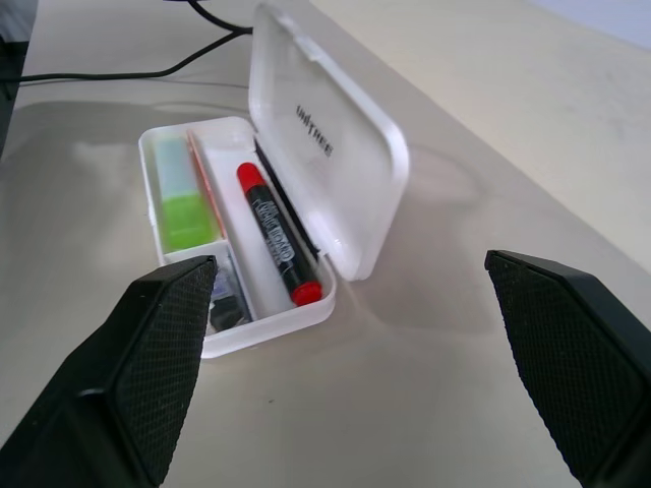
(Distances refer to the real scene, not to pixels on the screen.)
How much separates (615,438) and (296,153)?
0.727 feet

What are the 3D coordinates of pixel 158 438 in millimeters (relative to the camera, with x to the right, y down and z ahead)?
(-27, 33, 67)

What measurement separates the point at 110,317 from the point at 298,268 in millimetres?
144

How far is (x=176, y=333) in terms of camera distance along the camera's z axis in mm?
75

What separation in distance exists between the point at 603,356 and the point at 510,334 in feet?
0.10

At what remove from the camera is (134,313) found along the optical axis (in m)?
0.07

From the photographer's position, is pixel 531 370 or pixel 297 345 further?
pixel 297 345

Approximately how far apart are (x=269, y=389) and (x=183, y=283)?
121 millimetres

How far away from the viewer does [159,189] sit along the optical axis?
0.822 feet

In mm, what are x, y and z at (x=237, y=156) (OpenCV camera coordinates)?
(-61, -64, 297)

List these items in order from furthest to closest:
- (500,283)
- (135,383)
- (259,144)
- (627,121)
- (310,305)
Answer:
(627,121), (259,144), (310,305), (500,283), (135,383)

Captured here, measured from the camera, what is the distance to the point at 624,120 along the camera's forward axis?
409 millimetres

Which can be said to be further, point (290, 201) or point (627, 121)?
point (627, 121)

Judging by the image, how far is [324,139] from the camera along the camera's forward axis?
0.22 m

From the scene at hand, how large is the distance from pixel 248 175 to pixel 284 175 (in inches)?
0.92

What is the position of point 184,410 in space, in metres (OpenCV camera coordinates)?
(-0.027, 0.033, 0.080)

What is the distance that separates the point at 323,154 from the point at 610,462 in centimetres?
18.5

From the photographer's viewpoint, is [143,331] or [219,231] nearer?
[143,331]

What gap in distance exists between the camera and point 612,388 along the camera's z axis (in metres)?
0.06

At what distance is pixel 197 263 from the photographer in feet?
0.30

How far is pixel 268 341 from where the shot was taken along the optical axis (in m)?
0.20

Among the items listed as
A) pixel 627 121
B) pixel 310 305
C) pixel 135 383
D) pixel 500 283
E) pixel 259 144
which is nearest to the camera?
pixel 135 383

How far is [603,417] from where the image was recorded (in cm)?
6.2
